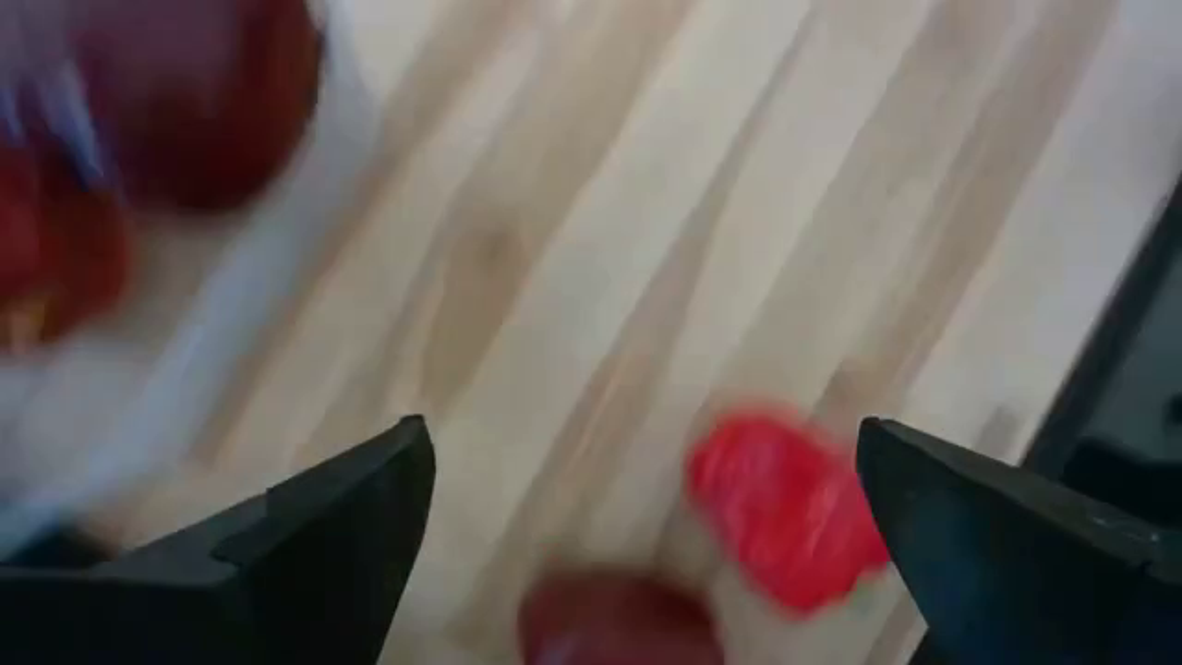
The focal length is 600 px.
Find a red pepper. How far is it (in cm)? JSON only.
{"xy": [785, 508], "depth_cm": 20.5}
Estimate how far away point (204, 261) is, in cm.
24.0
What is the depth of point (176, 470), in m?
0.243
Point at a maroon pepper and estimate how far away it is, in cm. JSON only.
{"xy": [619, 625], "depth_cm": 21.9}
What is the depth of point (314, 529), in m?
0.069
